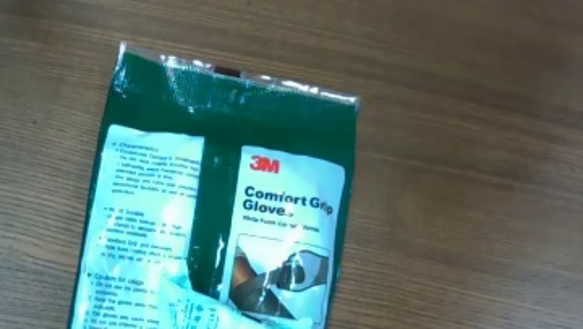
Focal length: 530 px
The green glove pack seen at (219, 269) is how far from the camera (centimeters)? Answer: 26.0
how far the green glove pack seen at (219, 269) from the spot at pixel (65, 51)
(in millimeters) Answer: 146
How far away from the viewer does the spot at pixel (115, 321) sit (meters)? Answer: 0.241
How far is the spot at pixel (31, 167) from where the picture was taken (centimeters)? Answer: 25.7
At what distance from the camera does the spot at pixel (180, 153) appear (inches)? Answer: 10.6
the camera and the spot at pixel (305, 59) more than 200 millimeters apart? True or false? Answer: True.
